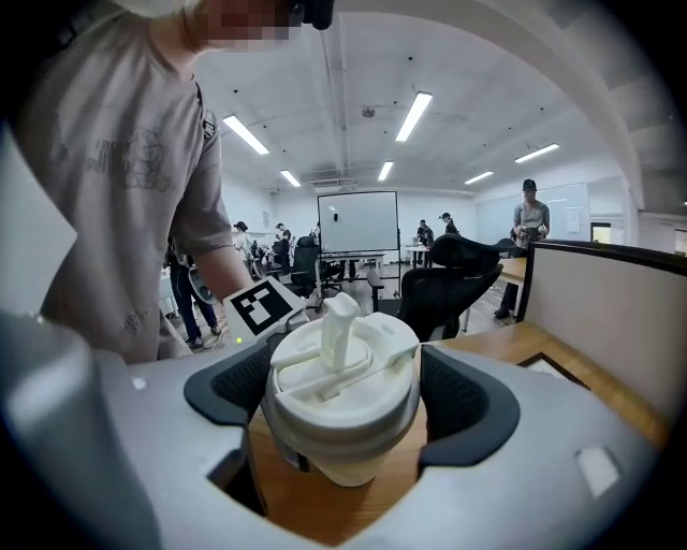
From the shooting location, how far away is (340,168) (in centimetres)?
468.1

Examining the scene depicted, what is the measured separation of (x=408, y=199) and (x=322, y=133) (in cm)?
366.7

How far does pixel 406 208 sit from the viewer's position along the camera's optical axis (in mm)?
5392

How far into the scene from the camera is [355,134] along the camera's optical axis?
3279 mm

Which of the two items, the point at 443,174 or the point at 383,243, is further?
the point at 443,174

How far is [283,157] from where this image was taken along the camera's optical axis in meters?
3.794

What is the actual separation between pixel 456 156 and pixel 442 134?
139.8 cm

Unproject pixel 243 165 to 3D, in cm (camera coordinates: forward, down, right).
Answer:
(361.5, -288.4, -276.8)

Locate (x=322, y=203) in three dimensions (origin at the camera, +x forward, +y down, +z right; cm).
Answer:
(239.1, -102.9, -31.9)

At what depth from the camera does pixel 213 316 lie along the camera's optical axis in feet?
6.206

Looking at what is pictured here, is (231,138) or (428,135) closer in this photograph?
(231,138)

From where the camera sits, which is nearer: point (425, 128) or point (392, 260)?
point (425, 128)

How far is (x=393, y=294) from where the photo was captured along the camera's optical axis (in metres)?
2.842

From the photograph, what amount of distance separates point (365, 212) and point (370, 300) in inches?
56.47

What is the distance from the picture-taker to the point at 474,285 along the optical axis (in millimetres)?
608

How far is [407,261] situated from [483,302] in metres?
3.911

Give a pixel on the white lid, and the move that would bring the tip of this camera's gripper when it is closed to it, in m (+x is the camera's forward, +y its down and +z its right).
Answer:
(341,377), offset (-0.033, 0.001, 0.006)

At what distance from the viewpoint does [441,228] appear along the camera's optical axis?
212.50 inches
